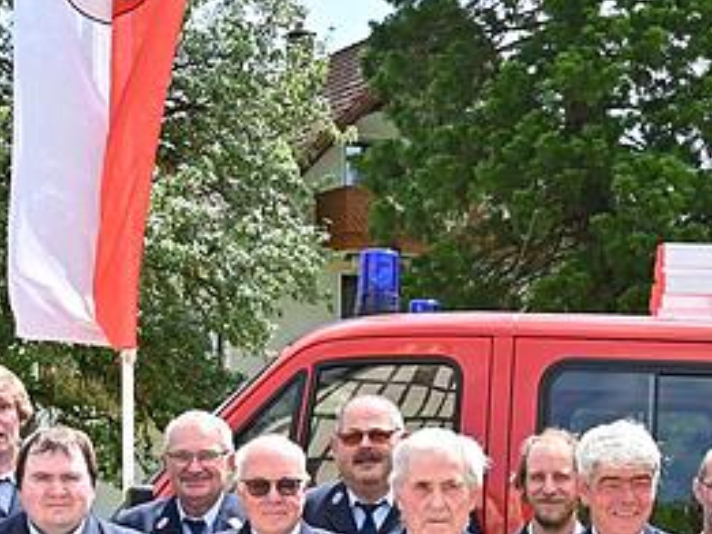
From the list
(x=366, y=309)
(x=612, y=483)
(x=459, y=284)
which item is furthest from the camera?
(x=459, y=284)

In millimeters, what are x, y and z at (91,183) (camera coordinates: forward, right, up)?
(6778, -1058, 329)

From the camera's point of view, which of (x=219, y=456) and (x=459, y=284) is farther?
(x=459, y=284)

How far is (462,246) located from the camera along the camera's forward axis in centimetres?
1803

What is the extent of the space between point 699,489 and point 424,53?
14674 millimetres

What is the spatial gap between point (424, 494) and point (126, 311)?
9.52ft

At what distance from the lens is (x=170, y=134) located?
18.7 meters

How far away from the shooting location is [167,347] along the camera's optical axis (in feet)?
59.8

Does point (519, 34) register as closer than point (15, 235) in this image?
No

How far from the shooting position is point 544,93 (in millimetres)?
17574

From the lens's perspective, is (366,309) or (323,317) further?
(323,317)

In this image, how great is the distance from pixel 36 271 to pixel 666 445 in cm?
274

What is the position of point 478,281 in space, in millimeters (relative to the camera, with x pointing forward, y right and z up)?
(17878, 1328, -164)

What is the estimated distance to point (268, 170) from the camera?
60.8 feet

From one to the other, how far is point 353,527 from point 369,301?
5.59 ft

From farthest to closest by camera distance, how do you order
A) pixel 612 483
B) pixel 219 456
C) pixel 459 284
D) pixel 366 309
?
1. pixel 459 284
2. pixel 366 309
3. pixel 219 456
4. pixel 612 483

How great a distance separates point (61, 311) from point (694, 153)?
1163 centimetres

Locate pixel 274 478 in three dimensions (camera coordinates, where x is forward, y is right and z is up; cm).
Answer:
(441, -22, -56)

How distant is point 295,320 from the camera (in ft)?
84.5

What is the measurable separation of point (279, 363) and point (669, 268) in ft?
5.23

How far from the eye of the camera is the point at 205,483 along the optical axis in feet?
16.2

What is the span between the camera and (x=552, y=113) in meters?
17.5

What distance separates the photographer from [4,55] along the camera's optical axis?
17.9 meters
